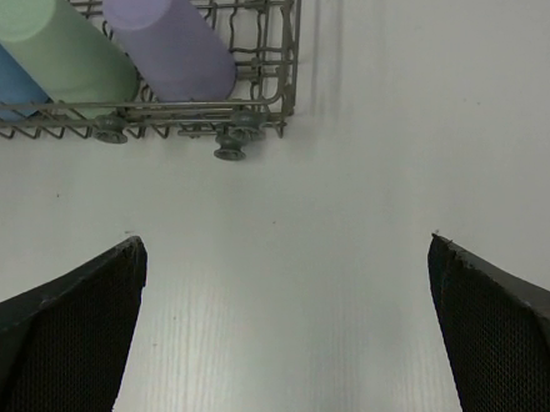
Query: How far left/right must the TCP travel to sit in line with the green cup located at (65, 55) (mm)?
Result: 186 mm left
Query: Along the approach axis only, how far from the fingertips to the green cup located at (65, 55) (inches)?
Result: approx. 10.4 in
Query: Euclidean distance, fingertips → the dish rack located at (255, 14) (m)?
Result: approx. 0.419 m
